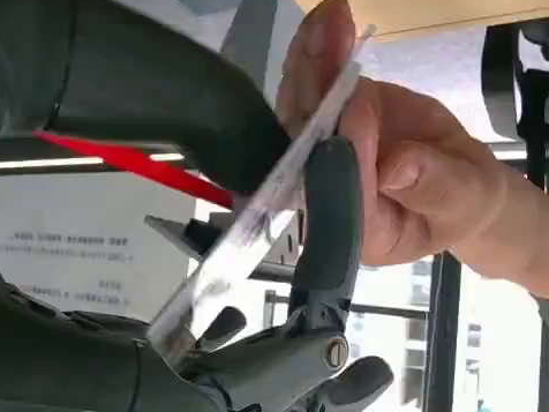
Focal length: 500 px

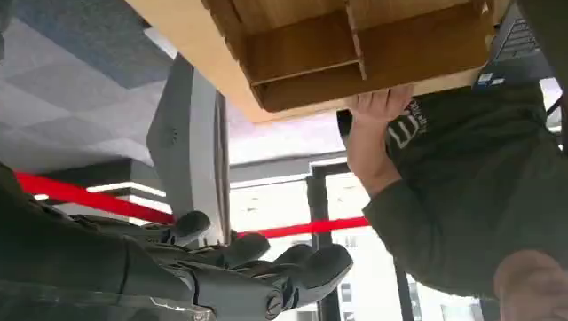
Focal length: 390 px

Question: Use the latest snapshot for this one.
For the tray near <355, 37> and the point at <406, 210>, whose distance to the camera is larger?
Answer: The point at <406, 210>.

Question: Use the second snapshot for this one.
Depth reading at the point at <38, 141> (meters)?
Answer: Approx. 2.61 meters.

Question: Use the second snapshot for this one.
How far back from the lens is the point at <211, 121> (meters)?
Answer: Approx. 1.56 meters.

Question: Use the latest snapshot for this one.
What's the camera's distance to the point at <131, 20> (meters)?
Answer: Approx. 1.50 meters.

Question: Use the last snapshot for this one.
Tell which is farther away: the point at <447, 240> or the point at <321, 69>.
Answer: The point at <447, 240>.

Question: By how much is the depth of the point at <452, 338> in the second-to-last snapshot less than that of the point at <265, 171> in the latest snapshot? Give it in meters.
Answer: 0.54 meters.

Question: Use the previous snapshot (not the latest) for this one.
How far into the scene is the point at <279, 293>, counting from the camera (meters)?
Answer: Approx. 3.66 meters.

